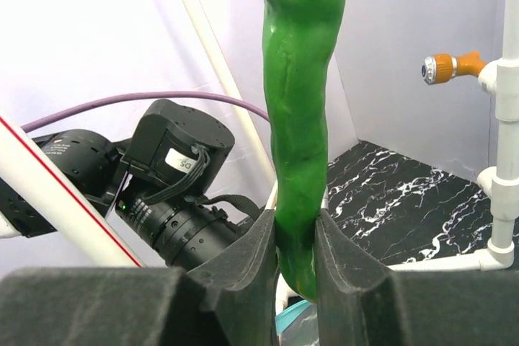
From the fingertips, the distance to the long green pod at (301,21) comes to 90 millimetres.
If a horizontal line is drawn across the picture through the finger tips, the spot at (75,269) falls below it.
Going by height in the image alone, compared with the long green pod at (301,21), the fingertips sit lower.
